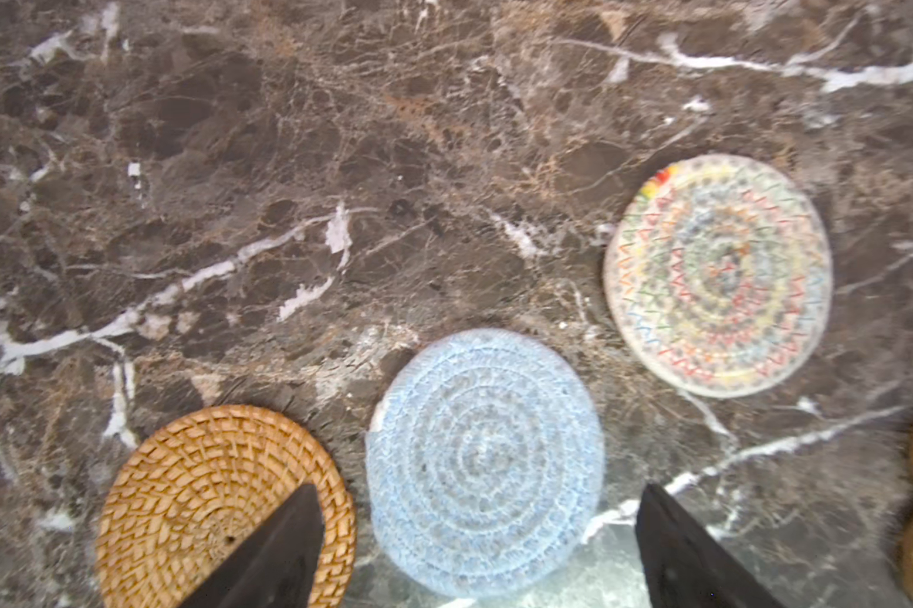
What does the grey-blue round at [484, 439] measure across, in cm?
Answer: 10.3 cm or so.
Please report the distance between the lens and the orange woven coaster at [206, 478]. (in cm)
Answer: It's roughly 16.8 cm from the lens.
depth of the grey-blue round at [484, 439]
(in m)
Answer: 0.173 m or so.
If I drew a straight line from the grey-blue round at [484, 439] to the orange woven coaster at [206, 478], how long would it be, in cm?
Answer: ~11.9 cm
